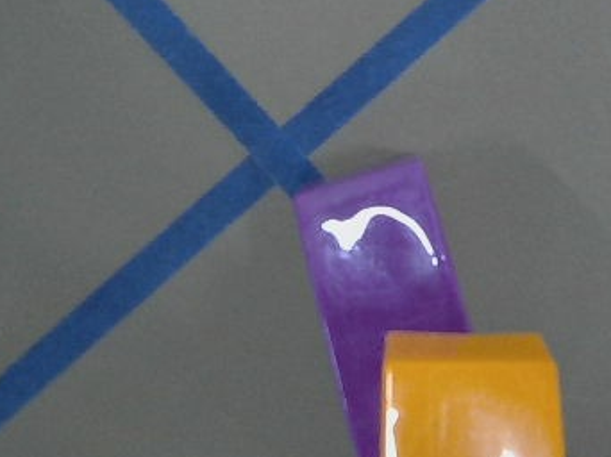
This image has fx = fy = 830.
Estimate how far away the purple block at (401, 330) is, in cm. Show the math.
Real size ≈ 3.3 cm
Edges: (330, 349), (467, 314)
Apparent size = √((467 - 330)² + (349 - 314)²) = 141 px
Depth = focal length × real size / apparent size = 830 × 3.3 / 141 = 19.4 cm
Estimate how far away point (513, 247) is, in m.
0.210
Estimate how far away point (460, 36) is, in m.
0.208
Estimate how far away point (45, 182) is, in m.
0.205
